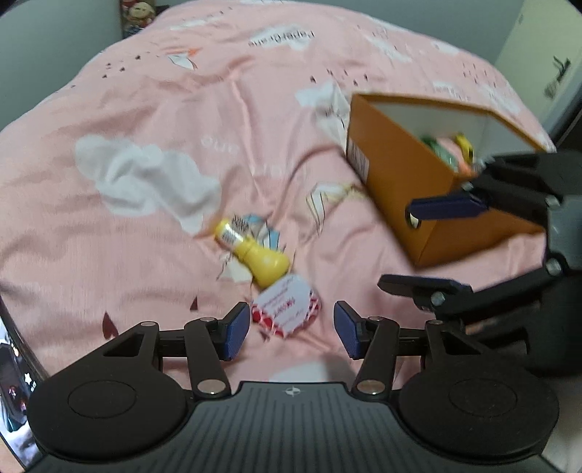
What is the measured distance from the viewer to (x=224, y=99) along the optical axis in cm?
34.8

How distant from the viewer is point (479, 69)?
2.682 ft

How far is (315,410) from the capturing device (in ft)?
0.17

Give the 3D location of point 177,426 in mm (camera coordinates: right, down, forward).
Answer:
(-25, 40, 45)

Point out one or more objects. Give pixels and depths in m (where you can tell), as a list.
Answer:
- door (546, 66)
- orange box (404, 182): 0.254 m
- yellow bottle (255, 253): 0.270 m
- small red-and-white packet (286, 311): 0.249 m
- pink bedspread (153, 127): 0.261 m

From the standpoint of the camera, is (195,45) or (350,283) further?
(195,45)

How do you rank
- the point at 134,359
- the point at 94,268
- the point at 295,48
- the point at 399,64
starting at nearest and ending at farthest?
1. the point at 134,359
2. the point at 94,268
3. the point at 295,48
4. the point at 399,64

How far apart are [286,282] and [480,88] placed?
43.69 inches

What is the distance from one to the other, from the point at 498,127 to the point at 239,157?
1.495 ft

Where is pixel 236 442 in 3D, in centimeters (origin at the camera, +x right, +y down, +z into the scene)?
(-1.1, 4.0, 4.3)

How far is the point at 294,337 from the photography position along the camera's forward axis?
249 millimetres

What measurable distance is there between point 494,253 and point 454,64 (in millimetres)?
1074

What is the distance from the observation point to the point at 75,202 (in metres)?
0.16

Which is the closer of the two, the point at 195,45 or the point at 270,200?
the point at 270,200

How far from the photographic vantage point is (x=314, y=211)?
0.30m

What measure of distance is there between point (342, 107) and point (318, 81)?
64mm

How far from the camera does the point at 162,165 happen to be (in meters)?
0.25

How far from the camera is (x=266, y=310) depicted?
25.2cm
